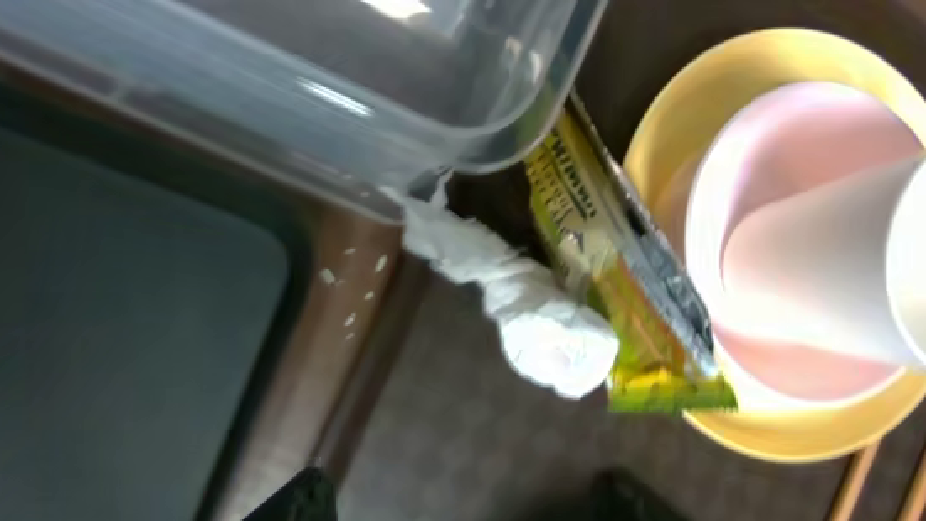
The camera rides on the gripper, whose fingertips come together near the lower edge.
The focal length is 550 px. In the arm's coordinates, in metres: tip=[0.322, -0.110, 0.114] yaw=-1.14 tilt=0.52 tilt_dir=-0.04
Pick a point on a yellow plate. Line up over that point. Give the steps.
Yellow plate: pixel (770, 57)
Going straight down, the gripper lands at: (379, 391)
Offset right in the picture ≈ 0.164 m
Offset up in the picture ≈ 0.142 m
Picture right, in the arm's axes = (cos(yaw), sin(yaw)) = (cos(-1.14), sin(-1.14)) = (0.418, -0.909)
Picture up, in the arm's axes = (-sin(yaw), cos(yaw)) = (0.909, 0.418)
Move = offset right · picture right + offset up · picture up = 0.164 · (0.418, -0.909) + 0.142 · (0.909, 0.418) = (0.198, -0.090) m
Goal = tip + move = (0.322, -0.110) + (0.198, -0.090) = (0.520, -0.200) m
Length of the move = √(0.198² + (-0.090)²) = 0.217 m
Lined up before the move (within 0.02 m)? 0.217 ≥ 0.02, so no
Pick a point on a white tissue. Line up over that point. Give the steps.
White tissue: pixel (558, 338)
Going straight down, the gripper lands at: (379, 391)
Offset right in the picture ≈ 0.061 m
Offset up in the picture ≈ 0.022 m
Picture right, in the arm's axes = (cos(yaw), sin(yaw)) = (cos(-1.14), sin(-1.14)) = (0.418, -0.909)
Picture up, in the arm's axes = (-sin(yaw), cos(yaw)) = (0.909, 0.418)
Move = offset right · picture right + offset up · picture up = 0.061 · (0.418, -0.909) + 0.022 · (0.909, 0.418) = (0.045, -0.046) m
Goal = tip + move = (0.322, -0.110) + (0.045, -0.046) = (0.367, -0.156) m
Length of the move = √(0.045² + (-0.046)²) = 0.064 m
Lined up before the move (within 0.02 m)? 0.064 ≥ 0.02, so no
